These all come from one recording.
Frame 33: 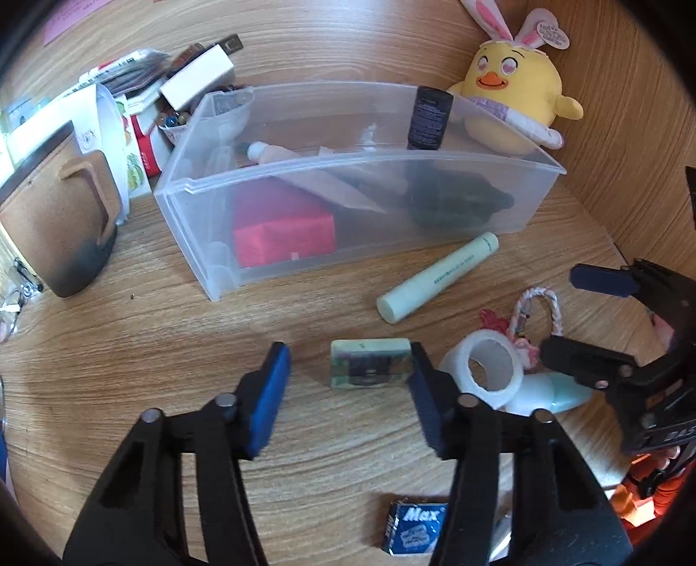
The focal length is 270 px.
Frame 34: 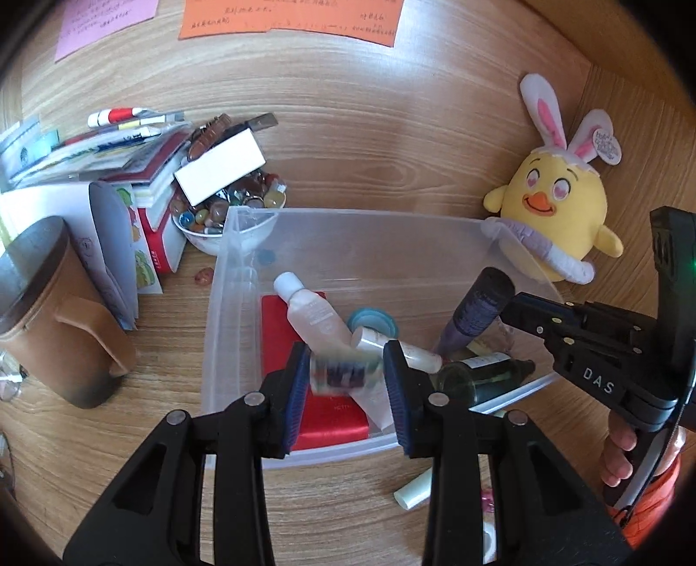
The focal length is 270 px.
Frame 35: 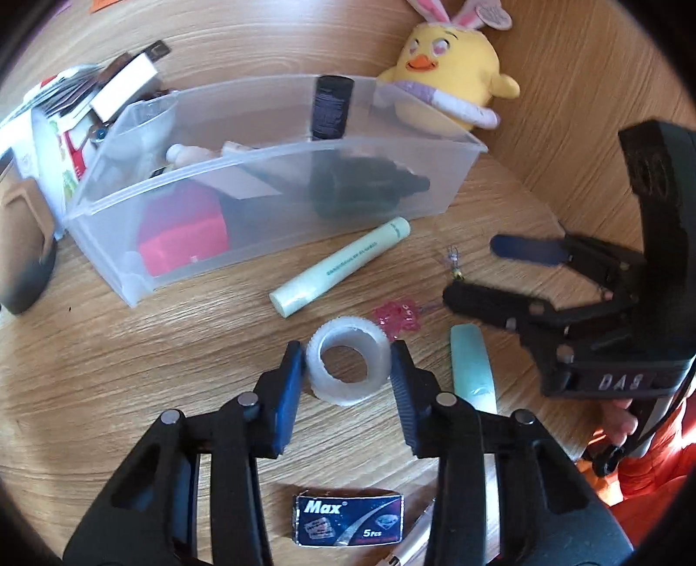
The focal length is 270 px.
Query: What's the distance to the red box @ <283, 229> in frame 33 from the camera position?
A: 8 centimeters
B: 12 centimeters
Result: B
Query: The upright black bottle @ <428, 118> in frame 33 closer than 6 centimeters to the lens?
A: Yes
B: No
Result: B
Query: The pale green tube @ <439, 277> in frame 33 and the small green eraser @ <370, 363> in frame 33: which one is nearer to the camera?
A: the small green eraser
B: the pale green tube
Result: A
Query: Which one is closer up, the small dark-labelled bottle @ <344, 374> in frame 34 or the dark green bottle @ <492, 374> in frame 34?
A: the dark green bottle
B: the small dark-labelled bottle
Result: B
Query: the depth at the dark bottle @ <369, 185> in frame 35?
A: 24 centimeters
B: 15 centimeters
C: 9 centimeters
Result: B
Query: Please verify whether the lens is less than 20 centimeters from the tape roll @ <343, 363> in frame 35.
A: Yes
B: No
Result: A
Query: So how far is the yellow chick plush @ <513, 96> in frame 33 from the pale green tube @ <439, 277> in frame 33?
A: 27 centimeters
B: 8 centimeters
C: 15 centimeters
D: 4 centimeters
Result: A
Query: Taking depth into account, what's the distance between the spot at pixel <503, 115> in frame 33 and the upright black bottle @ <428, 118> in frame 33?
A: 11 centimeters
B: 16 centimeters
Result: B
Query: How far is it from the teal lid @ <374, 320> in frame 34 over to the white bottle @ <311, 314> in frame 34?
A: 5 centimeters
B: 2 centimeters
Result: A
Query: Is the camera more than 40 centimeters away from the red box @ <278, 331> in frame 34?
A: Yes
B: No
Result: B
